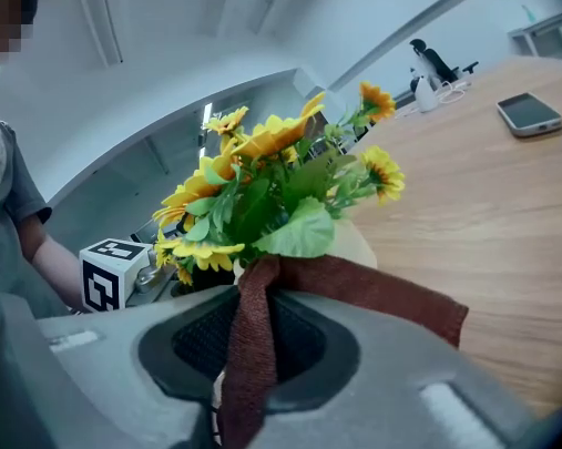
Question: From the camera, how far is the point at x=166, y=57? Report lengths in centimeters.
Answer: 128.4

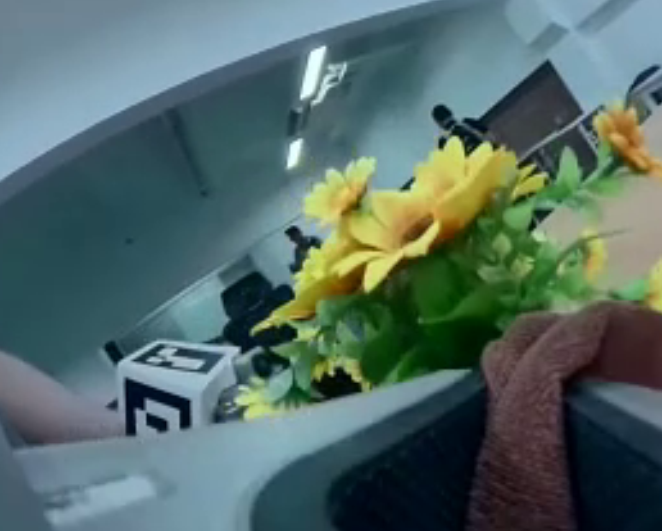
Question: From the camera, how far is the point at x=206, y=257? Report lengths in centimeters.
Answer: 619.7

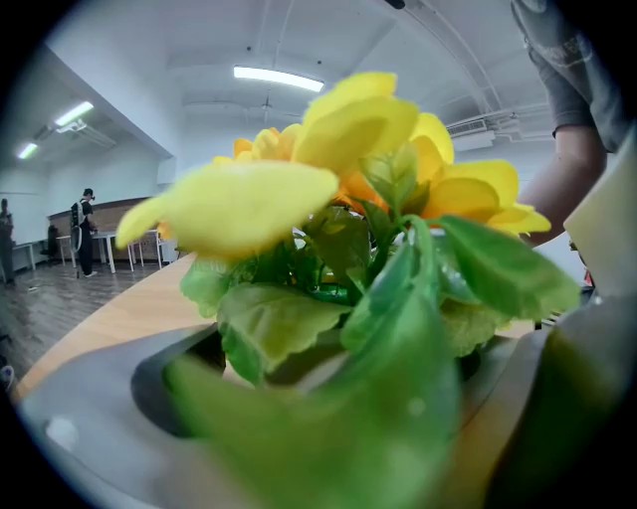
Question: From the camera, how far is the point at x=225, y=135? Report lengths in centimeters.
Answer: 223.9

